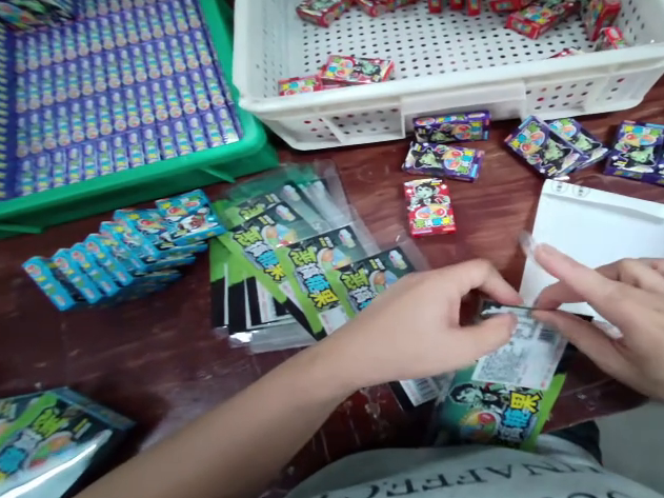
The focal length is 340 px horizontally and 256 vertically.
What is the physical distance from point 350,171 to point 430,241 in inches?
5.73

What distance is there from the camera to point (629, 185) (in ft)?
0.919

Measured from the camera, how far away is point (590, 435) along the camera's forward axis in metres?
0.334

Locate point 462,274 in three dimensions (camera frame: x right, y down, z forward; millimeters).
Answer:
(80, 22, 200)

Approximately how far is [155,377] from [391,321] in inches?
12.59

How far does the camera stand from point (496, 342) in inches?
7.50

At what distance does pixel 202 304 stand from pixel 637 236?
0.457 m

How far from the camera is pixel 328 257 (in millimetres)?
369

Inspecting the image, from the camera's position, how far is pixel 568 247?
0.271 metres

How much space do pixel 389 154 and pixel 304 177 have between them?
103 mm

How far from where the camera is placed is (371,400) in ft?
1.082

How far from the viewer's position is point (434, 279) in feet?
0.649

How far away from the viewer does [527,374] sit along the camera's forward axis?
0.231 metres

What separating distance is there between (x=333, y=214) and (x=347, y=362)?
233 mm

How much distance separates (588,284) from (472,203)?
0.213 meters

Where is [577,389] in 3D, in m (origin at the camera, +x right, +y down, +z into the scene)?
(0.217, 0.172, 0.264)

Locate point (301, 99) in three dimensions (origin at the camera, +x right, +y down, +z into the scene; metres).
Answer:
(-0.026, -0.178, 0.312)

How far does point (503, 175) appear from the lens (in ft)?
1.086
